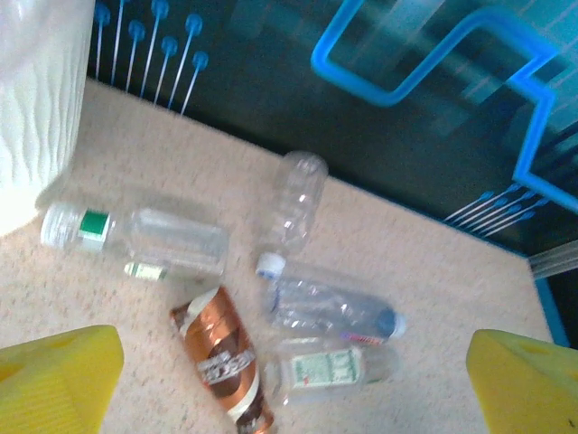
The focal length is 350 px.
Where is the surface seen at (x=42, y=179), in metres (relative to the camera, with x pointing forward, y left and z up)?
(0.291, 0.206, 0.031)

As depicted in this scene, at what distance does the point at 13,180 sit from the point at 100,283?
12.2 centimetres

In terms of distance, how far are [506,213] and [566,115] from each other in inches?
8.97

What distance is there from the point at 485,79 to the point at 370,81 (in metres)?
0.134

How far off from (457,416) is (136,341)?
41.9 centimetres

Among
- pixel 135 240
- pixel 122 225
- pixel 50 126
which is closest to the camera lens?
pixel 50 126

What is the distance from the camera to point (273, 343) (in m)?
0.351

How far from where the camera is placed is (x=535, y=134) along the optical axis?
477 mm

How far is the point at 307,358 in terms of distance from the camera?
1.106ft

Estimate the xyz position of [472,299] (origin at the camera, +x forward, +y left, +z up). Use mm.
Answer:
(587, -309, -140)

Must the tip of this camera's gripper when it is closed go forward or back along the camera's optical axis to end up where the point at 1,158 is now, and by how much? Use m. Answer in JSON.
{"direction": "forward", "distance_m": 0.132}

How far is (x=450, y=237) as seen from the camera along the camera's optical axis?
63.7 cm

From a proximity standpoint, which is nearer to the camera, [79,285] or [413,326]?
[79,285]

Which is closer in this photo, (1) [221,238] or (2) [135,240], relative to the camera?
(2) [135,240]

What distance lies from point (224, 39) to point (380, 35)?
0.567 feet

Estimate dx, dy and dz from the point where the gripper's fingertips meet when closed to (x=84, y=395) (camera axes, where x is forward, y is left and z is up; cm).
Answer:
(-1.3, 4.8, -0.7)

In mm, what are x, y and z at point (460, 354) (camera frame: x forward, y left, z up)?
(516, -254, -205)

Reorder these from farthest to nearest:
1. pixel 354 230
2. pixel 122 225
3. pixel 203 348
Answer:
1. pixel 354 230
2. pixel 122 225
3. pixel 203 348

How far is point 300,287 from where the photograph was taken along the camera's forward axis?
1.312 feet

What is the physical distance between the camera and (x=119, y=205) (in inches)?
14.88

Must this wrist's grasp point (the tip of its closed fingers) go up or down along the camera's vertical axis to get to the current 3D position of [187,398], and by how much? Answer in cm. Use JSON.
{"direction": "down", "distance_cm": 13.6}

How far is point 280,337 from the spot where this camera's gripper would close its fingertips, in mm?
272

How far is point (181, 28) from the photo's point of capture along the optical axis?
385 mm

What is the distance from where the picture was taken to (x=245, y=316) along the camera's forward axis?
1.278 feet

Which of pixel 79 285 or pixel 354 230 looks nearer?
pixel 79 285

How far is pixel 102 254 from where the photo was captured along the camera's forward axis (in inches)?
13.69

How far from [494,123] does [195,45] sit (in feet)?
1.297
